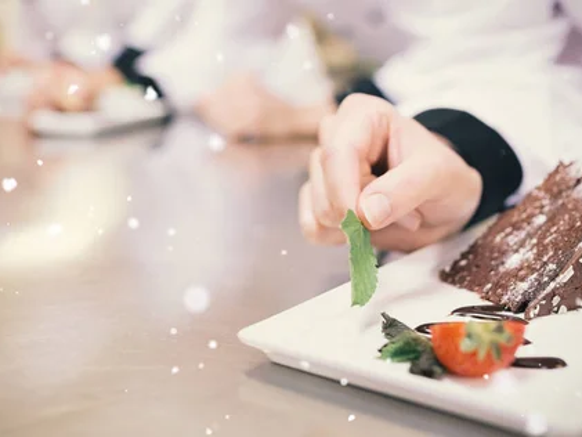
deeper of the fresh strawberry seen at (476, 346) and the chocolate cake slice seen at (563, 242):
chocolate cake slice
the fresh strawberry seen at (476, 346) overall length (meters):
0.036
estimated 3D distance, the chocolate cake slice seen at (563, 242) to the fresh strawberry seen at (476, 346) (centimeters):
14.2
